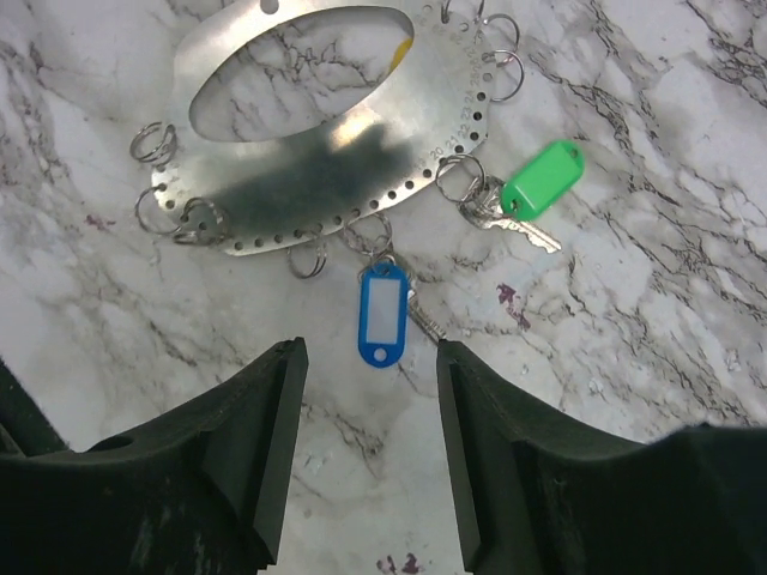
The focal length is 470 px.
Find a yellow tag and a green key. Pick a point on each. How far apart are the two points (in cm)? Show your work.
Yellow tag: pixel (400, 53), depth: about 23.1 cm
Green key: pixel (555, 170), depth: about 22.5 cm
Gap across the image: about 9.5 cm
Depth gap = 23.1 - 22.5 = 0.6 cm
Straight-line distance = sqrt(gap across the image^2 + depth gap^2) = sqrt(9.5^2 + 0.6^2) = 9.5 cm
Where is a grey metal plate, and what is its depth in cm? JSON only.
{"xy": [342, 170], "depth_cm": 22.6}
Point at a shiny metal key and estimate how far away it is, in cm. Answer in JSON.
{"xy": [483, 212], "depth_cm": 22.8}
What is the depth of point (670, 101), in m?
0.232
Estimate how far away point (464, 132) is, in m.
0.229
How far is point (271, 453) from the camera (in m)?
0.109
